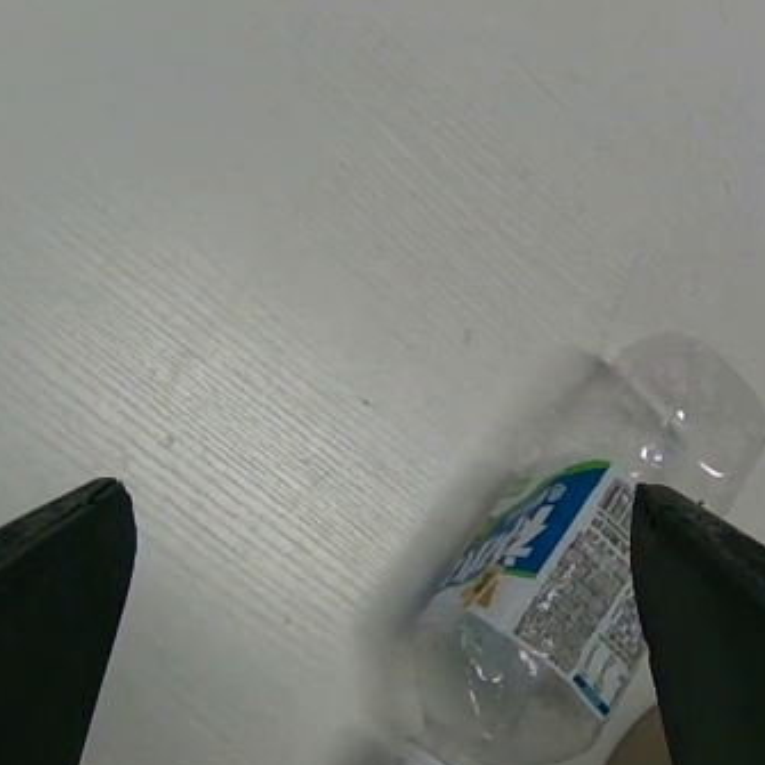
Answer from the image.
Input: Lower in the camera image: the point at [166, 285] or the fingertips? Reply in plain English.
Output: The fingertips are lower in the camera image.
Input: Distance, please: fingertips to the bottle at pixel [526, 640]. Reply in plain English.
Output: Straight-line range from the fingertips to the bottle at pixel [526, 640]: 6.1 inches.
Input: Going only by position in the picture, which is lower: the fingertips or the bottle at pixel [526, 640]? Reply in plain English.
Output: In the picture, the bottle at pixel [526, 640] appears lower than the fingertips.
